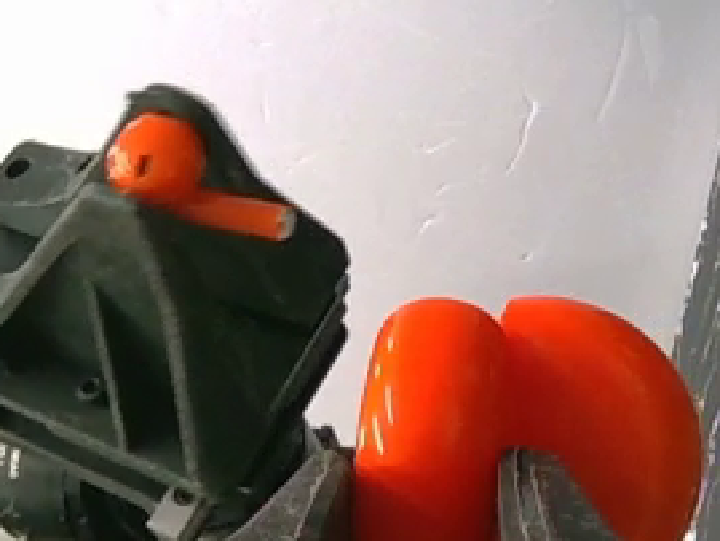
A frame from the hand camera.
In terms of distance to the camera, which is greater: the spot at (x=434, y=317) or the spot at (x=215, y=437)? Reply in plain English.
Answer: The spot at (x=215, y=437) lies farther out.
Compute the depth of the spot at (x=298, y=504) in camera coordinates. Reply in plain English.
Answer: 11.6cm.
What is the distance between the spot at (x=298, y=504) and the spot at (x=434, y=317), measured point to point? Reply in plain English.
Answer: 3.9cm
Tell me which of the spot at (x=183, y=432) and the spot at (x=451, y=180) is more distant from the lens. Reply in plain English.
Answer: The more distant is the spot at (x=451, y=180).
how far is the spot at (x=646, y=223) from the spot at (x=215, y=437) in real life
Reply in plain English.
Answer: approx 63.5cm
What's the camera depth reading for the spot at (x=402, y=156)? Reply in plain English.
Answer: It's 80.9cm away.
